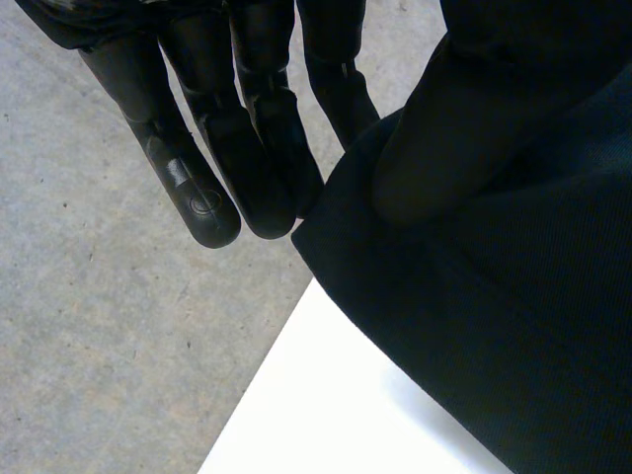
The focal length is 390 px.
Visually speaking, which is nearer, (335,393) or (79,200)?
(335,393)

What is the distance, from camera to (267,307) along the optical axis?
0.541 m

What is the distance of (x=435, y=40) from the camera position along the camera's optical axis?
65.5 cm

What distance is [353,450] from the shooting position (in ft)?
0.896

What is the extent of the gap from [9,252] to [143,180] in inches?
6.61

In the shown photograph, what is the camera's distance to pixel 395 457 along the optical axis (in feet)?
0.774

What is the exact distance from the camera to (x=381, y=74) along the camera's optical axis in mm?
616

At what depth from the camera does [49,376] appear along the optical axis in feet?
1.478

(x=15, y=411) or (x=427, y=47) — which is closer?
(x=15, y=411)

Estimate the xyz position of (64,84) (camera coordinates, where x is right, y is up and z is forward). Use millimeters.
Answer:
(-305, 188, 464)

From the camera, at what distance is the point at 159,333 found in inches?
19.41

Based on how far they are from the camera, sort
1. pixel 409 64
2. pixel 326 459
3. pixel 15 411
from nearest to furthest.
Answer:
pixel 326 459, pixel 15 411, pixel 409 64

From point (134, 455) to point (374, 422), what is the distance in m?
0.367

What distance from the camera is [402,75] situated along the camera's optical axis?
0.630 meters

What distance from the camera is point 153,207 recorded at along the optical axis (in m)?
0.495

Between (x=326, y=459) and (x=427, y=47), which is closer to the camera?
(x=326, y=459)

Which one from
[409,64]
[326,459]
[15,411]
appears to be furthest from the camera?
[409,64]

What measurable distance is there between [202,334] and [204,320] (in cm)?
1.8

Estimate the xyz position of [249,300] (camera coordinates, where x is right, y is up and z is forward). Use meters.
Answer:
(-0.093, -0.083, 0.533)

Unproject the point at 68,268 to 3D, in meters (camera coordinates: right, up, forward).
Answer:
(-0.297, -0.033, 0.460)

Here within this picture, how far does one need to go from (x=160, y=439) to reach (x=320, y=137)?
0.464 meters

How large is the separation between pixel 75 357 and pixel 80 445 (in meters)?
0.105

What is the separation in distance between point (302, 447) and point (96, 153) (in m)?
0.411
